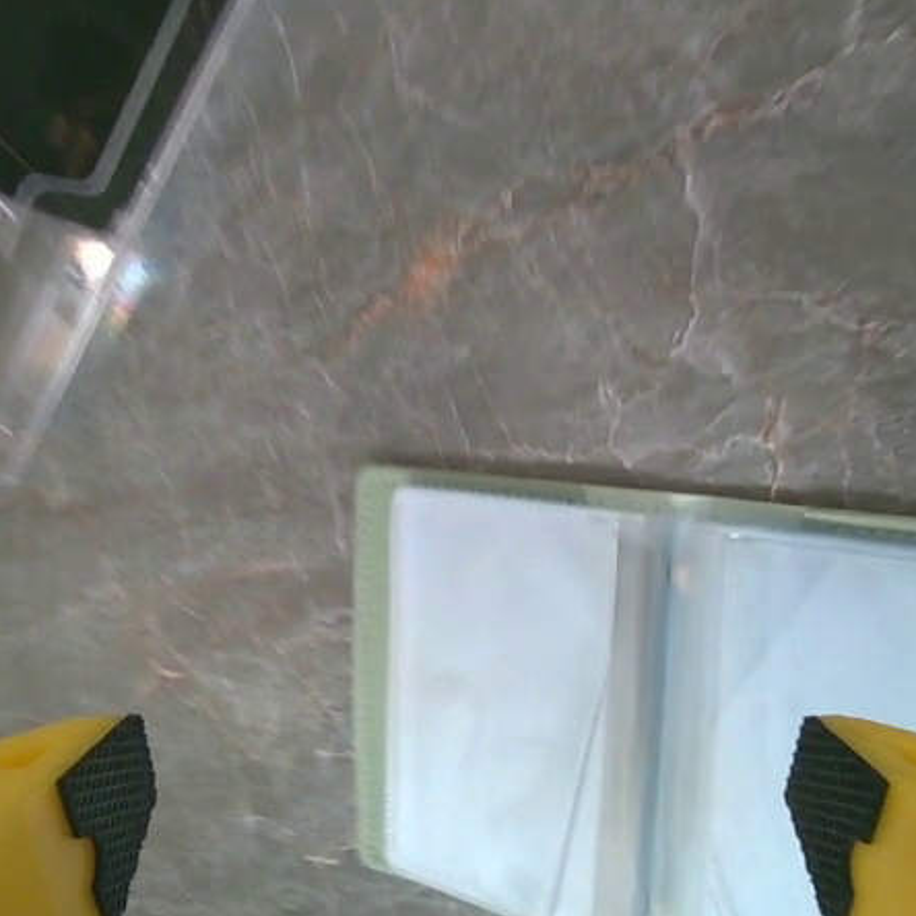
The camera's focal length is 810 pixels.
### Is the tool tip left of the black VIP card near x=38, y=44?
No

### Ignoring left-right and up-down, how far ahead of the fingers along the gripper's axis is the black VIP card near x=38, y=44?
Still 143 millimetres.

